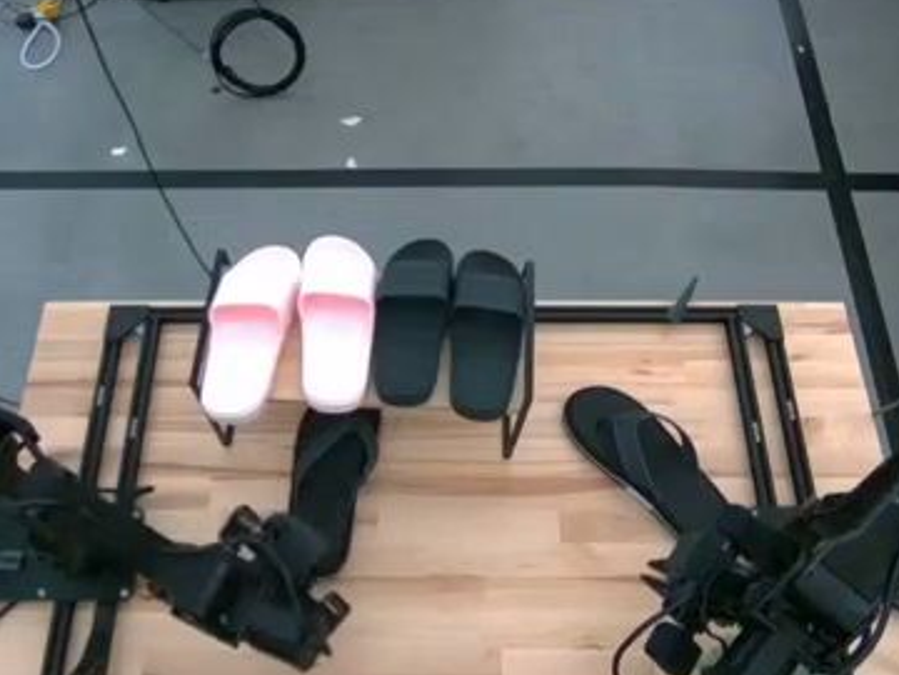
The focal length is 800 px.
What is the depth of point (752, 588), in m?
0.762
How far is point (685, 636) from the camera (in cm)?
79.4
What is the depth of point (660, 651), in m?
0.785
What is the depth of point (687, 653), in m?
0.799
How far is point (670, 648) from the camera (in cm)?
78.5
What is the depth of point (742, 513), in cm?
82.8
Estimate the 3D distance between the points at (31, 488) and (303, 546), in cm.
29.7
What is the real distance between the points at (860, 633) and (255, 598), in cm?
55.5
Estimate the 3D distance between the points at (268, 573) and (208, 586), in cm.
11.7
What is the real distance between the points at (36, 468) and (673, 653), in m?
0.613
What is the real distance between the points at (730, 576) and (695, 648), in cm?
8.7
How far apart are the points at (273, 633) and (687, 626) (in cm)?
41.9
